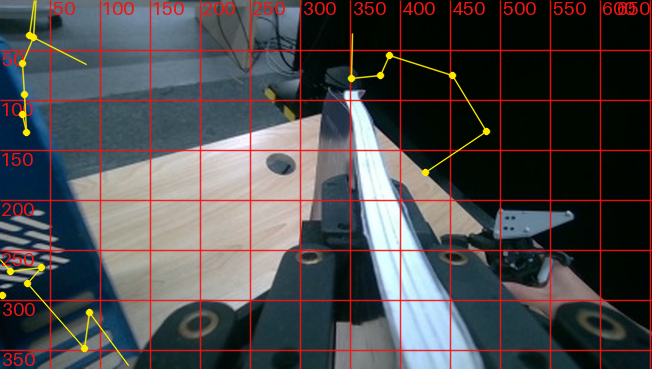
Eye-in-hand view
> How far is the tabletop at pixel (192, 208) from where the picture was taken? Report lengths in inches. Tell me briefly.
18.0 in or so.
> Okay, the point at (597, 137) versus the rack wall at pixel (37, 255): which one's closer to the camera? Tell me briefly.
Looks like the rack wall at pixel (37, 255).
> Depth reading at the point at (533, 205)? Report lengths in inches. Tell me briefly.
The point at (533, 205) sits about 46.4 in away.
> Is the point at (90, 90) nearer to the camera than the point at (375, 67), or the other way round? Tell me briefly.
The point at (90, 90) is closer to the camera.
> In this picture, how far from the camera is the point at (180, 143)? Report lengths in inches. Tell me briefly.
It's 52.3 in away.
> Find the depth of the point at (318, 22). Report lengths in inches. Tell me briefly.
58.1 in or so.
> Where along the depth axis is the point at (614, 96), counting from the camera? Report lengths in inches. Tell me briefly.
The depth is 35.8 in.
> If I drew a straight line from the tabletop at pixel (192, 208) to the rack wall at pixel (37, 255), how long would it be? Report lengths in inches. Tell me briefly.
7.2 in
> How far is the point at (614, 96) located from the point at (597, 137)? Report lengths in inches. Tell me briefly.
Looks like 4.7 in.
